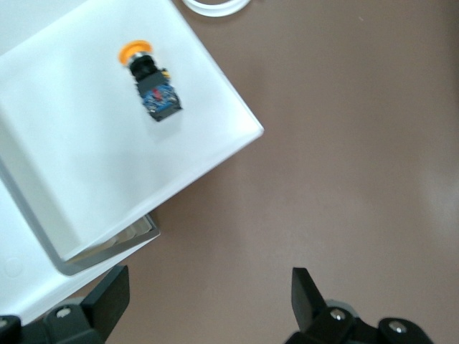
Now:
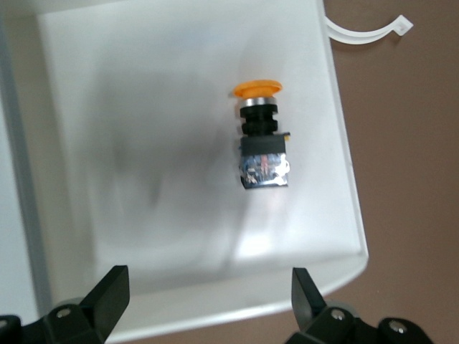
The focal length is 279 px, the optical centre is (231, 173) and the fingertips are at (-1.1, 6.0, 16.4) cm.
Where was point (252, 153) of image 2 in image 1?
[145, 90]
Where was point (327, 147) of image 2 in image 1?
[204, 72]
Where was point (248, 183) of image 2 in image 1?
[155, 113]
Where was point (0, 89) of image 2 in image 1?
out of view
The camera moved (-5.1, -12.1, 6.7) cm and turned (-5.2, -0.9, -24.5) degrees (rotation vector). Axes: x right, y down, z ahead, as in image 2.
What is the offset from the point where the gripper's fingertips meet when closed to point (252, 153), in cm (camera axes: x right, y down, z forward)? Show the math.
In image 1: (145, 90)
Lens distortion: small
With the camera's turn undone = (145, 90) rotated by (5.2, 0.9, 24.5) degrees = (195, 34)
Disparity in y = 34 - 153 = -119 px
Pixels from centre = 34 - 173 = -139 px
Depth = (focal length × move down - pixels from centre × move ahead) / disparity = (279 × (-12.1) - (-139) × 6.7) / (-119) = (-3375.9 - (-931.3)) / (-119) = -2444.6 / (-119) = 20.5 cm
Right of the camera = (x - centre x) × depth / focal length = (252 - 231) × 20.5 / 279 = 1.5 cm
Down from the camera = (y - centre y) × depth / focal length = (153 - 173) × 20.5 / 279 = -1.5 cm
Offset = (right, down, depth) - fingertips = (1.5, -1.5, 20.5) - (-1.1, 6.0, 16.4) = (2.6, -7.5, 4.1) cm
If I closed now, would that point be between the fingertips? no
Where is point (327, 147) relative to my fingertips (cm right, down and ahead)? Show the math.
In image 1: (204, 72)
Lens distortion: small
With the camera's turn undone = (204, 72) rotated by (5.2, 0.9, 24.5) degrees = (259, 42)
Disparity in y = 42 - 147 = -105 px
Pixels from centre = 42 - 173 = -131 px
Depth = (focal length × move down - pixels from centre × move ahead) / disparity = (279 × (-12.1) - (-131) × 6.7) / (-105) = (-3375.9 - (-877.7)) / (-105) = -2498.2 / (-105) = 23.8 cm
Right of the camera = (x - centre x) × depth / focal length = (327 - 231) × 23.8 / 279 = 8.2 cm
Down from the camera = (y - centre y) × depth / focal length = (147 - 173) × 23.8 / 279 = -2.2 cm
Offset = (right, down, depth) - fingertips = (8.2, -2.2, 23.8) - (-1.1, 6.0, 16.4) = (9.3, -8.2, 7.4) cm
If I closed now, would that point be between the fingertips? no
